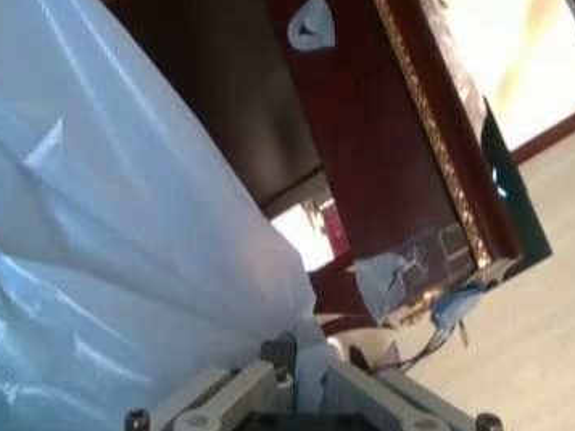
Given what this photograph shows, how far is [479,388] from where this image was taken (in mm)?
2936

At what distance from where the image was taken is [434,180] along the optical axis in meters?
0.625

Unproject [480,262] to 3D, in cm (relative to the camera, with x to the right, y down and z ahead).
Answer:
(21.9, 4.0, 60.5)

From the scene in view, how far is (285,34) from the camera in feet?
2.247

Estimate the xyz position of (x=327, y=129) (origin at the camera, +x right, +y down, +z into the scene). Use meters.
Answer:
(0.050, -0.082, 0.663)

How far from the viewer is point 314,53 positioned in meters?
0.675

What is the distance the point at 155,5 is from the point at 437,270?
0.456 m

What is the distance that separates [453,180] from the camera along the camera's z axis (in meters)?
0.619

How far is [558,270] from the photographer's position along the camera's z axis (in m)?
2.858

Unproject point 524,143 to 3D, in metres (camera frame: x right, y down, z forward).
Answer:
(1.319, -0.304, 2.962)

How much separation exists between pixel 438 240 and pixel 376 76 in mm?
169

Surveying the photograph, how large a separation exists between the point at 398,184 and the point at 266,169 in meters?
0.167

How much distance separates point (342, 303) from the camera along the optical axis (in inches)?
25.80

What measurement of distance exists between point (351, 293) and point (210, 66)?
28.9 centimetres

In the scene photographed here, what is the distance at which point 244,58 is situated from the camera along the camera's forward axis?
2.267ft

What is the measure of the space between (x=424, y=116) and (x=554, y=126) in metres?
2.657

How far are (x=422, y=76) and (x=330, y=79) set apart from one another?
4.44 inches

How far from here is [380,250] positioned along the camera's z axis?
633mm
